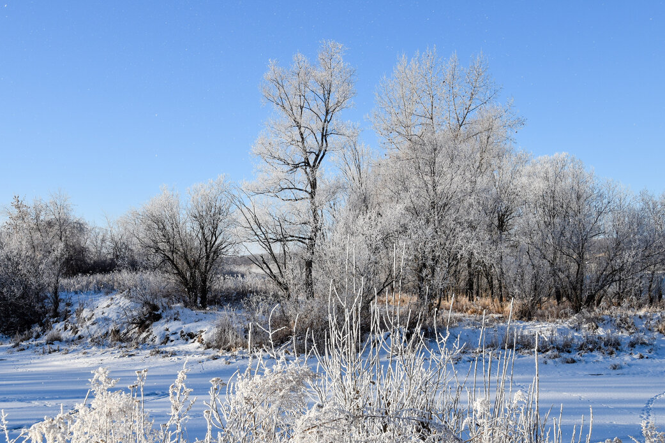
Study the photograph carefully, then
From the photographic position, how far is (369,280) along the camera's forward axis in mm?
10757

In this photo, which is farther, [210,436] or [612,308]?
[612,308]

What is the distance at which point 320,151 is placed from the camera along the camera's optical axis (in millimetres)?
16041

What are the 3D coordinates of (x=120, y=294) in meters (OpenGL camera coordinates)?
(-6.82, -2.36, -13.85)

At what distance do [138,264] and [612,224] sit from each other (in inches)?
856

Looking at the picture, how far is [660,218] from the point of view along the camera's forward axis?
71.9ft

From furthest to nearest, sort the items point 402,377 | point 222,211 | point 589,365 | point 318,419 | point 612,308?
point 222,211 > point 612,308 > point 589,365 > point 402,377 > point 318,419

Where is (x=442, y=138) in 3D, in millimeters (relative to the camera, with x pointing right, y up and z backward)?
(4402, 3317, -17779)

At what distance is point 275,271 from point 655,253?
46.5 feet

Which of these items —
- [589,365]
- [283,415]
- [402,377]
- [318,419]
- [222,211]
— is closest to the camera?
[318,419]

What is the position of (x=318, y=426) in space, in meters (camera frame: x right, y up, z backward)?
(-0.07, -1.00, -2.11)

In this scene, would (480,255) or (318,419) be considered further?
(480,255)

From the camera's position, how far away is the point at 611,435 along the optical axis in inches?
185

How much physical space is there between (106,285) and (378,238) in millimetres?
11827

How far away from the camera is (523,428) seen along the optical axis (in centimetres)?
290

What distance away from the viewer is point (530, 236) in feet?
59.9

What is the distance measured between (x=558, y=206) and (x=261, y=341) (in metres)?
15.5

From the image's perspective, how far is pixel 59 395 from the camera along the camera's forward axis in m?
6.57

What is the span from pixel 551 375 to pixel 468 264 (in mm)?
10268

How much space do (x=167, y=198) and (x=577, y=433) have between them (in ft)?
45.3

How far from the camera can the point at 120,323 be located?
1252cm

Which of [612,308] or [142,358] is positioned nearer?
[142,358]

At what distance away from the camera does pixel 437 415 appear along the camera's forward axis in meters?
2.48
